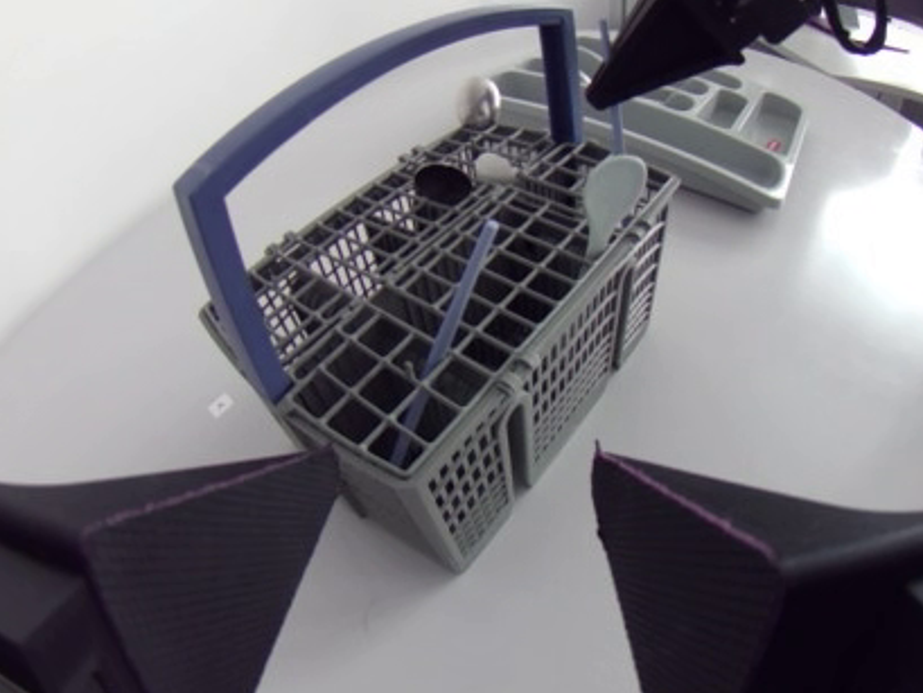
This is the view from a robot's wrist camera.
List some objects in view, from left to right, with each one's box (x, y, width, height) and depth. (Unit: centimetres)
1. blue plastic utensil: [390, 219, 109, 248]; 18.2 cm
2. metal spoon: [458, 79, 43, 50]; 30.5 cm

